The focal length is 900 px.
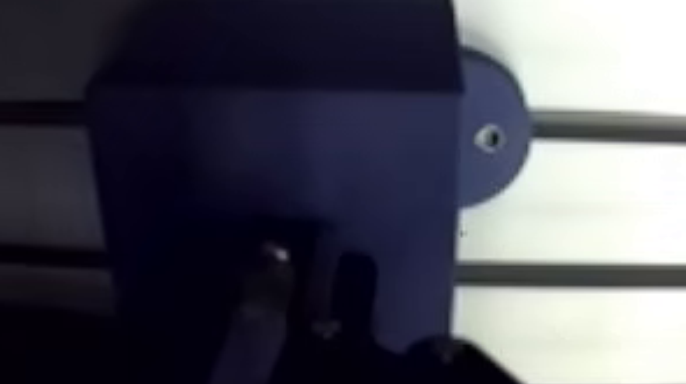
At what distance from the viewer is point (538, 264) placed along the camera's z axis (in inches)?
10.55

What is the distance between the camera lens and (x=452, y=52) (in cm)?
18.4

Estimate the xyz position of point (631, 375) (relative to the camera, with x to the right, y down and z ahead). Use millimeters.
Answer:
(95, 61, 281)

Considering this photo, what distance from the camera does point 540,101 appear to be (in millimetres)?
237

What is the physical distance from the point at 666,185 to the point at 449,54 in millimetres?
100

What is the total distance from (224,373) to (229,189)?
0.044 m

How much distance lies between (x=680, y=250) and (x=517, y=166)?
63 millimetres

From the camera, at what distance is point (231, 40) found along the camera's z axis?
0.189 m

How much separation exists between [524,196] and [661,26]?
0.062 meters

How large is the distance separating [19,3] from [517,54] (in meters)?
0.138

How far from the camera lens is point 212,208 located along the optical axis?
0.177 metres

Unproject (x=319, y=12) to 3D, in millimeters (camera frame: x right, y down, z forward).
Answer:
(-6, -42, 208)

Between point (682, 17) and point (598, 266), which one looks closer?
point (682, 17)

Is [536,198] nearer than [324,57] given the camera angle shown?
No

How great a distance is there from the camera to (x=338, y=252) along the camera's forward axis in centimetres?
17.7

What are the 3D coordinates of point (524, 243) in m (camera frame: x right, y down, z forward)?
(0.053, 0.015, 0.259)

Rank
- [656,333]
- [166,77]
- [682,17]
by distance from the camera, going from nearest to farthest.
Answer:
[166,77] < [682,17] < [656,333]

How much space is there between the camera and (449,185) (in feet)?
0.557

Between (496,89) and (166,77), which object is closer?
(166,77)

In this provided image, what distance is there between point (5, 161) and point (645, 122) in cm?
19.0

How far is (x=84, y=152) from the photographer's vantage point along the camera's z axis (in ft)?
0.840

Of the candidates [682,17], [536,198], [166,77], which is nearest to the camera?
[166,77]

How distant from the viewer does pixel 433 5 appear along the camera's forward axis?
0.211 metres
